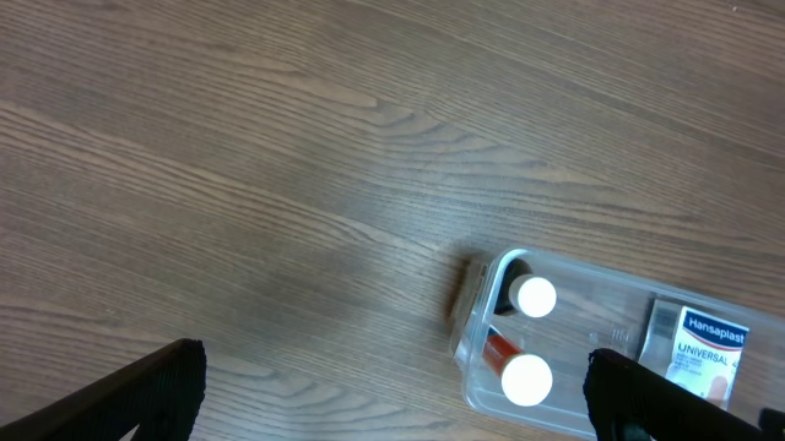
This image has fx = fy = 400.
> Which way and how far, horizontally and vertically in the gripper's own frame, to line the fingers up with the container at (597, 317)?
215 millimeters right, then 203 millimeters down
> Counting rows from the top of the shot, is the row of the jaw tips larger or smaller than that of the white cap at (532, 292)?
larger
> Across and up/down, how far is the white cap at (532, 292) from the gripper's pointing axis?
102 millimeters right, then 102 millimeters down
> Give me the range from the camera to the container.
417 millimeters
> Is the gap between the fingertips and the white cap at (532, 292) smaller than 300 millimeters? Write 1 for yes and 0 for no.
1
